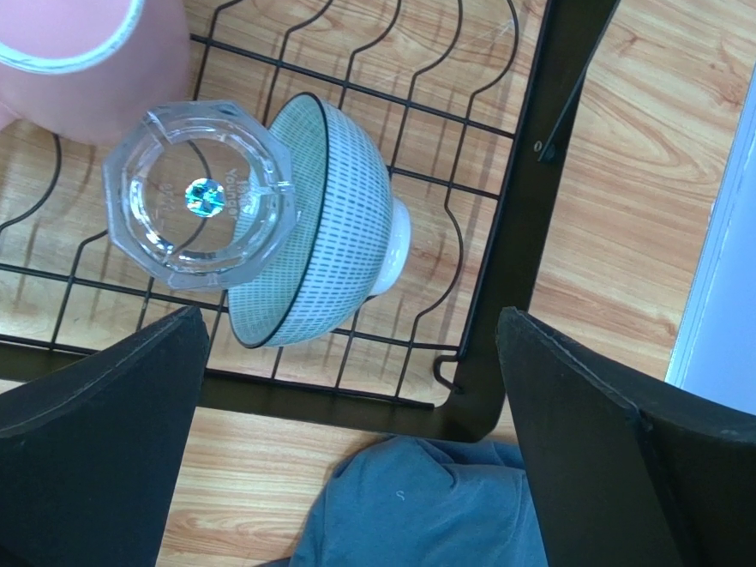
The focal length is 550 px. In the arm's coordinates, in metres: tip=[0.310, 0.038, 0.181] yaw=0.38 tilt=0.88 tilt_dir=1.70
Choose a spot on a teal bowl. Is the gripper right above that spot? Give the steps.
Teal bowl: pixel (328, 232)
Where the gripper would land: (312, 298)
Gap right in the image ≈ 0.005 m
Gap up in the image ≈ 0.024 m
Image right, in the arm's axes = (cos(yaw), sin(yaw)) = (cos(0.38), sin(0.38)) = (0.929, 0.371)
Image up, in the arm's axes = (-sin(yaw), cos(yaw)) = (-0.371, 0.929)
Move = gap right * image right + gap up * image up = 0.005 * (0.929, 0.371) + 0.024 * (-0.371, 0.929) = (-0.004, 0.024) m
Target = tip + move = (0.310, 0.038) + (-0.004, 0.024) = (0.306, 0.062) m
Distance to move = sqrt((-0.004)^2 + 0.024^2) = 0.024 m
Lined up (within 0.02 m)? 0.024 >= 0.02, so no
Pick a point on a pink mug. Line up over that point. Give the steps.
Pink mug: pixel (45, 39)
Where the gripper would land: (312, 298)
Gap right in the image ≈ -0.081 m
Gap up in the image ≈ 0.080 m
Image right, in the arm's axes = (cos(yaw), sin(yaw)) = (cos(0.38), sin(0.38)) = (0.929, 0.371)
Image up, in the arm's axes = (-sin(yaw), cos(yaw)) = (-0.371, 0.929)
Move = gap right * image right + gap up * image up = -0.081 * (0.929, 0.371) + 0.080 * (-0.371, 0.929) = (-0.105, 0.044) m
Target = tip + move = (0.310, 0.038) + (-0.105, 0.044) = (0.205, 0.082) m
Distance to move = sqrt((-0.105)^2 + 0.044^2) = 0.114 m
Lined up before the move (within 0.02 m)? 0.114 >= 0.02, so no
